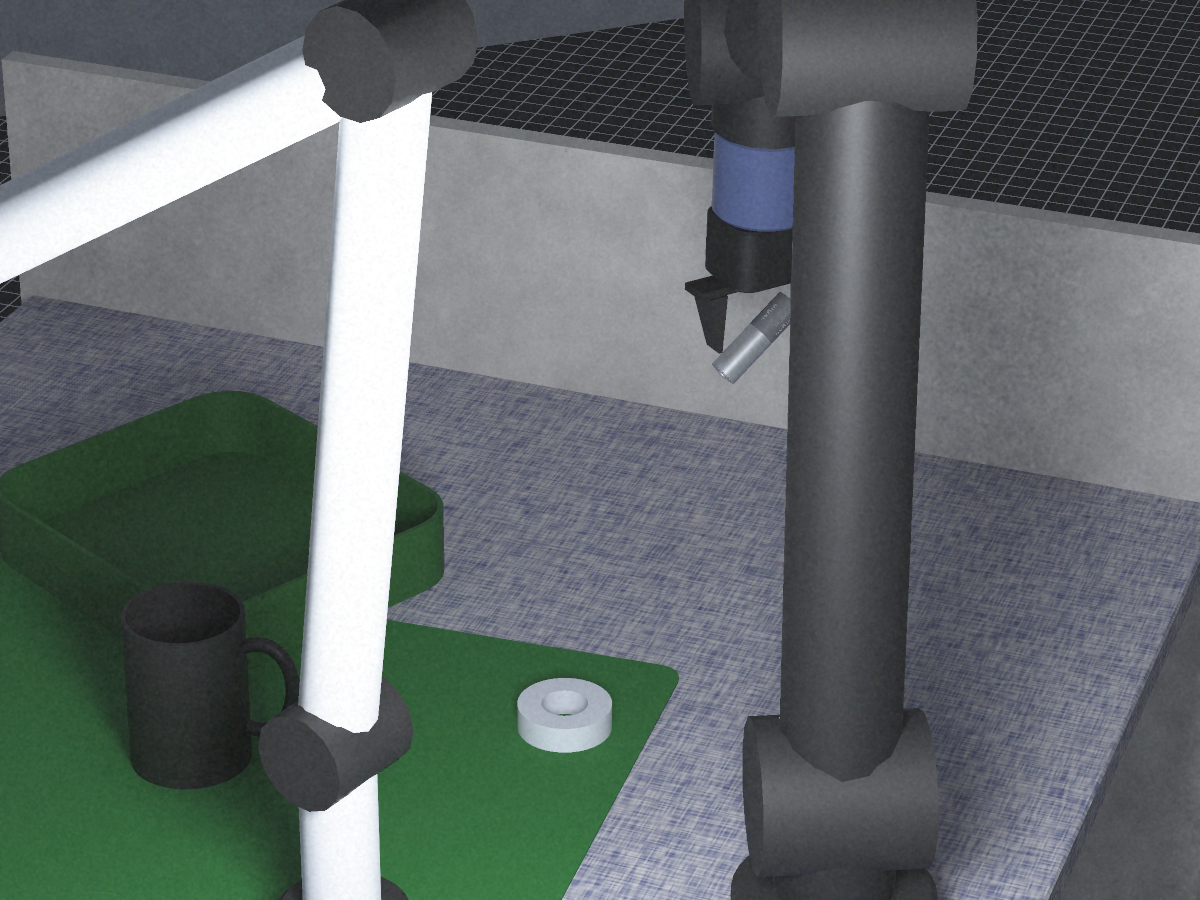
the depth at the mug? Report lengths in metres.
Depth: 2.30 m.

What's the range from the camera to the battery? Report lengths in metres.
2.44 m.

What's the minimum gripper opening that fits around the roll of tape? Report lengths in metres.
0.06 m, roughly.

